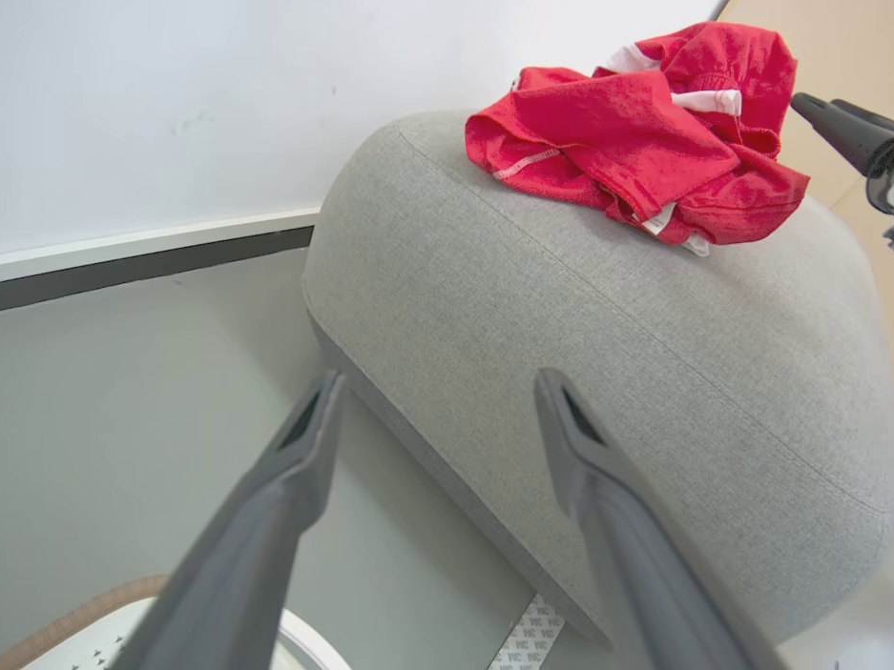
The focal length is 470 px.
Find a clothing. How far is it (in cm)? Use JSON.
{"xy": [641, 127], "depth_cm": 34.8}
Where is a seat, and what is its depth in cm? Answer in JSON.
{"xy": [609, 327], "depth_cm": 33.5}
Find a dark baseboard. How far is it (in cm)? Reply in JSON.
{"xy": [57, 279], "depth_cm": 52.3}
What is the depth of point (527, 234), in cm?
36.5
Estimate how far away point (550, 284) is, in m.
0.351
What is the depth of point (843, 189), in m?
1.121
